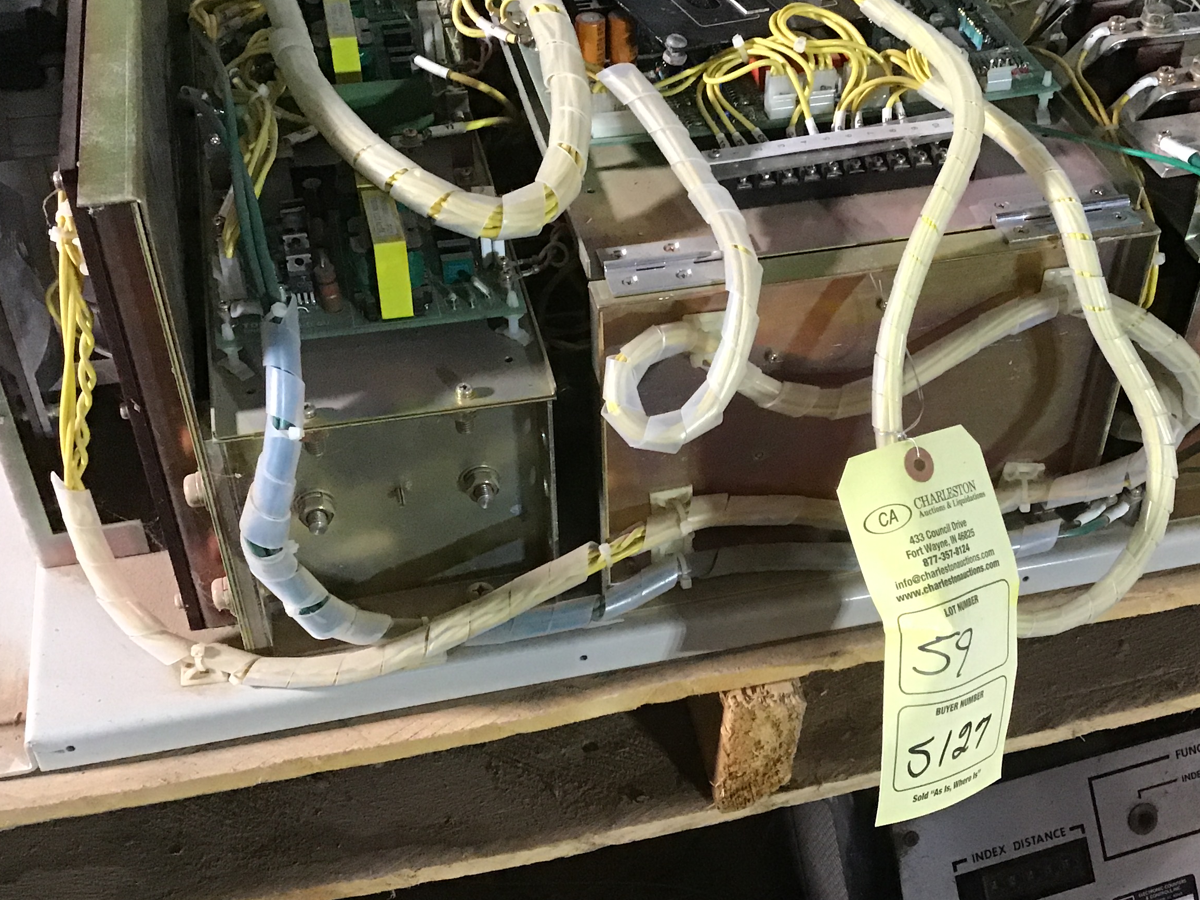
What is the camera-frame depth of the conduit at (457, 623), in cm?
64.9
